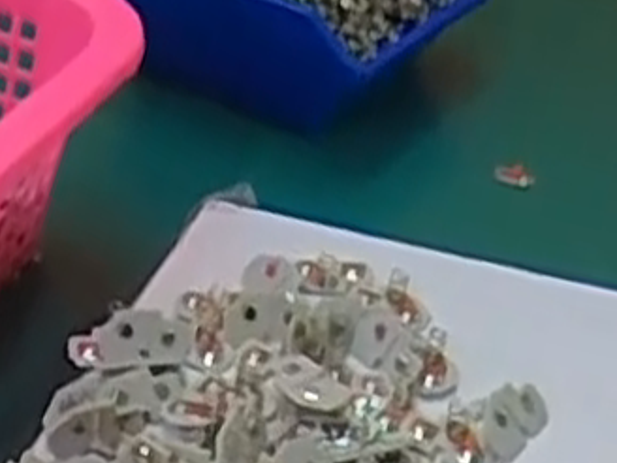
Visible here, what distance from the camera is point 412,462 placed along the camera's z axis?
1.249ft

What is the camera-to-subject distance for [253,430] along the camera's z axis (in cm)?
37.5

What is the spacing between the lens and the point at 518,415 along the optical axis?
386 mm

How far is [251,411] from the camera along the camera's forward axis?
387mm

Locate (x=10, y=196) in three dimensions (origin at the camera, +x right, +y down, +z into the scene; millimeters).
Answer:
(-92, -11, 418)

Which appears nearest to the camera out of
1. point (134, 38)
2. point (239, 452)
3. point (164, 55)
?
point (239, 452)

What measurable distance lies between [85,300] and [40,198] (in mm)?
45

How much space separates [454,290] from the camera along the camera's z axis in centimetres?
44.0

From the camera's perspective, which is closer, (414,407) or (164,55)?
(414,407)

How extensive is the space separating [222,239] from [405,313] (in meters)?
0.076

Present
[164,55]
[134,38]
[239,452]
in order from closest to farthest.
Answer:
[239,452]
[134,38]
[164,55]

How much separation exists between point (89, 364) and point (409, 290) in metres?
0.105

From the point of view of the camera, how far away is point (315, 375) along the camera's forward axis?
392 mm

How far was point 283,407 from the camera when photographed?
1.279 feet

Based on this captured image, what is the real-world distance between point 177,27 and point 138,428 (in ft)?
0.702

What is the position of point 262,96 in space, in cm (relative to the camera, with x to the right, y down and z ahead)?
(-1.9, -5.4, 55.2)

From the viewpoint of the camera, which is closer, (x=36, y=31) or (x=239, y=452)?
(x=239, y=452)

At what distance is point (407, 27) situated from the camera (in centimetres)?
55.9

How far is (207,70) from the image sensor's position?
1.826ft

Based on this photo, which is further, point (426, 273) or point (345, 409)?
point (426, 273)

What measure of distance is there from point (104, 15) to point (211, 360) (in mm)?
120

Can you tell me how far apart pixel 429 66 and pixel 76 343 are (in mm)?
238

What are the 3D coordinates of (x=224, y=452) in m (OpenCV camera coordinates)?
(-0.023, 0.060, 0.372)
